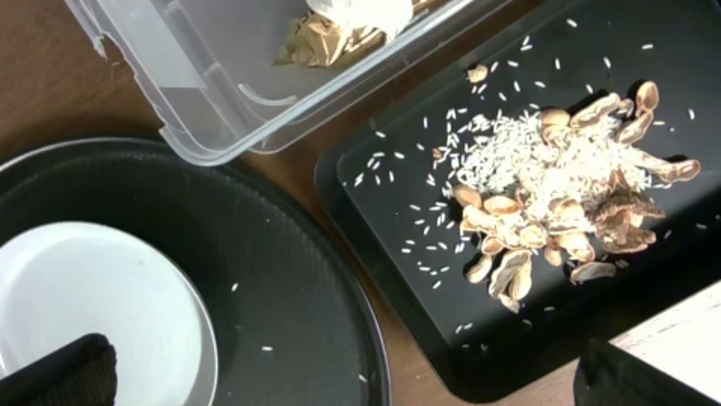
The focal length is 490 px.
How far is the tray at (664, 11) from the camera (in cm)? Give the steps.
Real span ≈ 19.3 cm
Edges: (514, 24), (690, 293)
Apparent span = √((690 - 514)² + (293 - 24)²) = 321 px
Depth = focal length × real span / apparent span = 490 × 19.3 / 321 = 29.5 cm
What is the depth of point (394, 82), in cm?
31.2
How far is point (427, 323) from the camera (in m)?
0.329
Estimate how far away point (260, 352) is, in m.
0.345
